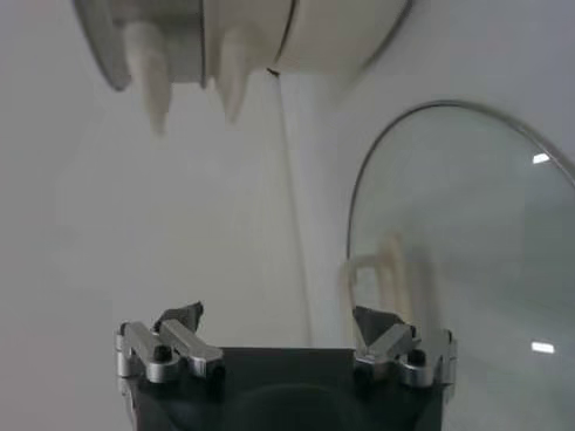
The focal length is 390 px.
Q: Work out how far the lid near (x=497, y=246) is from the camera's viewpoint. Reply in plain English.
A: I'd estimate 226 millimeters.
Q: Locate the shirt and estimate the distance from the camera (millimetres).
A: This photo doesn't show any shirt.
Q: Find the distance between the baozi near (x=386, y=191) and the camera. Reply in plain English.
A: I can't see the baozi here.
